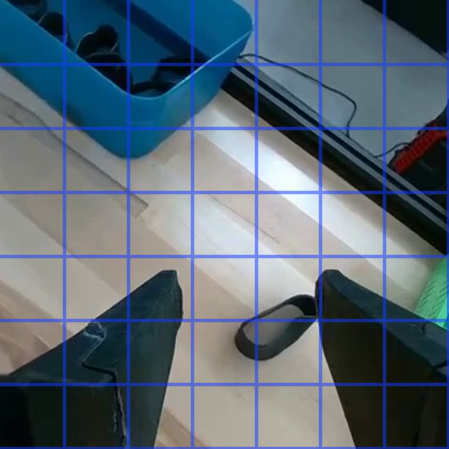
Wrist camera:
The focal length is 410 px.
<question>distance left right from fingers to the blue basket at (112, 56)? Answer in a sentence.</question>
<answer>That's 80 millimeters to the left.</answer>
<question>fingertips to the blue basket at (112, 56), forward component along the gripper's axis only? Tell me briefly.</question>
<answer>The blue basket at (112, 56): 195 millimeters.</answer>
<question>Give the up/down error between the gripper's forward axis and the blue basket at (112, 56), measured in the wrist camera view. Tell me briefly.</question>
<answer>A correction of 63 millimeters up.</answer>
